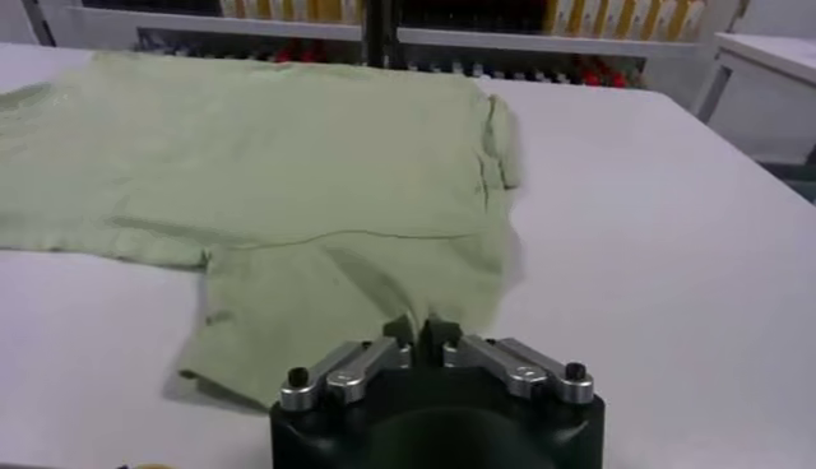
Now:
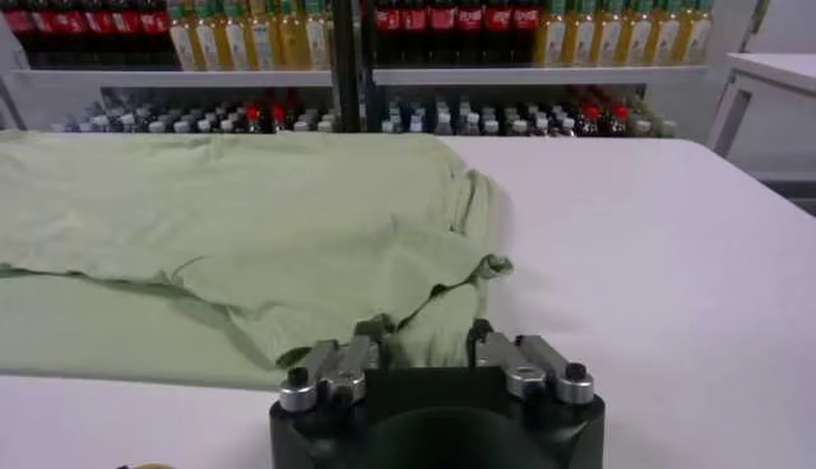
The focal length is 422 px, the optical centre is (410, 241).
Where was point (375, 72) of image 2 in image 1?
[399, 29]
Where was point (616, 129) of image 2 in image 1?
hidden
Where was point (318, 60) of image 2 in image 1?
[348, 15]
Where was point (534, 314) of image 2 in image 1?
[532, 177]
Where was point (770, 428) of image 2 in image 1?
[659, 228]
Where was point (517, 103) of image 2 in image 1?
[525, 69]
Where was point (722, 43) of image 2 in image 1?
[712, 24]
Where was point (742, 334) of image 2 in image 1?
[659, 193]
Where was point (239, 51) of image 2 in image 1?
[276, 2]
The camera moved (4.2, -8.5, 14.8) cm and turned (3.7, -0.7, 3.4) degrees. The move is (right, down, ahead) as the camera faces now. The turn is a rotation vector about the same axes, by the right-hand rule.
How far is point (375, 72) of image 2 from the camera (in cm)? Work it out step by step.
In image 1: (399, 29)
Lens distortion: small
Without the rotation = (399, 29) rotated by (-3.7, 0.7, -3.4) degrees = (393, 63)
Parallax in x = 393 - 375 = 18 px
Pixels from centre = 393 - 410 = -17 px
Depth = (focal length * move right - pixels from centre * move ahead) / parallax = (422 * 4.2 - (-17) * 14.8) / 18 = (1772.4 - (-251.6)) / 18 = 2024 / 18 = 112.4 cm
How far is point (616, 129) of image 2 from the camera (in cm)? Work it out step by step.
In image 1: hidden, so can't triangulate
Depth ~ 119.0 cm
